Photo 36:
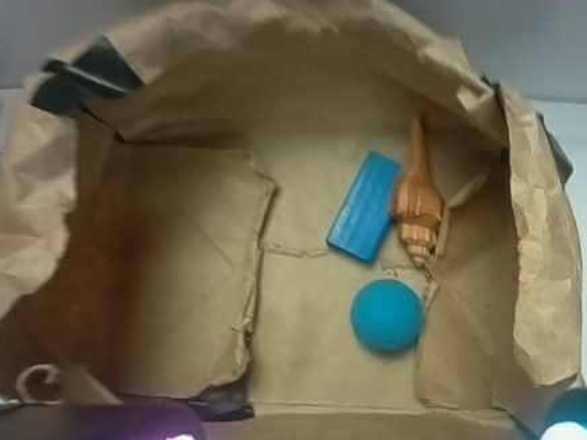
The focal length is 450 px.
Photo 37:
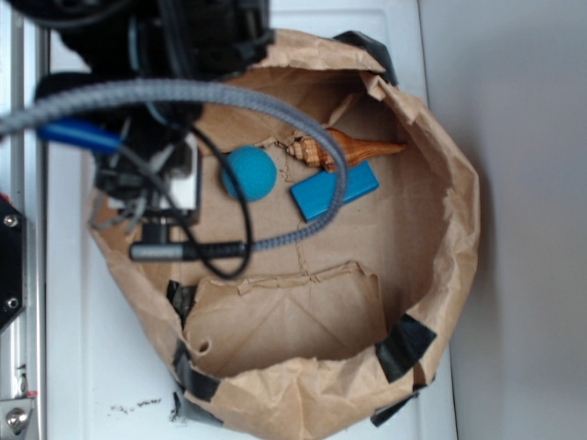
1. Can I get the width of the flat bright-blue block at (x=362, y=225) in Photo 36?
1.1 inches.
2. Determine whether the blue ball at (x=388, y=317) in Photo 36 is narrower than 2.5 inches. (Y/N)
Y.
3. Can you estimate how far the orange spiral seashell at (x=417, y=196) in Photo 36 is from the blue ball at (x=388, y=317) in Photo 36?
2.7 inches.
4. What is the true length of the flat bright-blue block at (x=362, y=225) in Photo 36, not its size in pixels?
2.5 inches.
